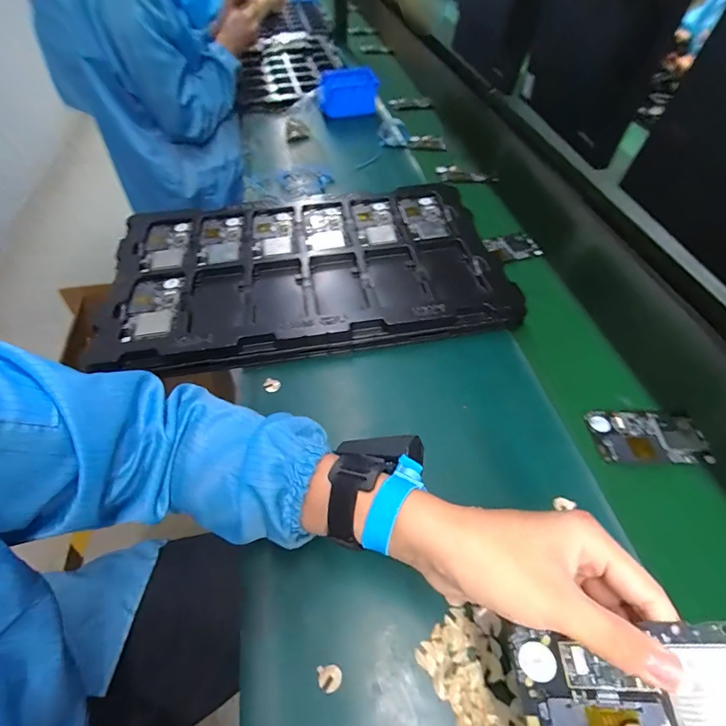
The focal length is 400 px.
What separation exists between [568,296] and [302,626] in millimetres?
522

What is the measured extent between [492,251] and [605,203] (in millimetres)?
283

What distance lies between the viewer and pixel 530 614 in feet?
0.73

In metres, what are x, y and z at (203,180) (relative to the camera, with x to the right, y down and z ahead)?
(-0.406, -0.463, 1.026)

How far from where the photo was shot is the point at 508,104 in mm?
849

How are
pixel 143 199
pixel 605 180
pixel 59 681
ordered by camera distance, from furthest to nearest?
pixel 143 199 > pixel 605 180 > pixel 59 681

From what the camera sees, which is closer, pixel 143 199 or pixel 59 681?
pixel 59 681

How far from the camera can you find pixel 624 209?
74.2 centimetres

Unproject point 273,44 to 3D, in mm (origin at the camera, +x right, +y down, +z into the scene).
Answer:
(-258, -919, 1164)

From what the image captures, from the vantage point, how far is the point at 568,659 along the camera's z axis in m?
0.23

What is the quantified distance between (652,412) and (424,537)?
38.7cm

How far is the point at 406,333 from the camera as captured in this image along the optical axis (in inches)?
20.51

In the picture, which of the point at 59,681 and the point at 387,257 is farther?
the point at 387,257

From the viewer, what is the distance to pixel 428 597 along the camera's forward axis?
34.8 centimetres

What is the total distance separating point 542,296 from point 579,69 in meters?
0.53

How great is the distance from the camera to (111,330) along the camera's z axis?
0.52 m

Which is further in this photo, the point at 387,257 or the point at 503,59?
the point at 503,59

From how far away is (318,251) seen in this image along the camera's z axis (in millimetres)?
616

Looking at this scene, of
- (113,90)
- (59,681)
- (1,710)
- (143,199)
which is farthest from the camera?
(143,199)

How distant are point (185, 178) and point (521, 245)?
0.83 metres

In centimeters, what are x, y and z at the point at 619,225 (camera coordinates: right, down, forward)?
(48.9, -26.3, 76.9)

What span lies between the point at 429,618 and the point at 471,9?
4.909 ft

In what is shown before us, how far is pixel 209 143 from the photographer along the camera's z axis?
100.6 centimetres
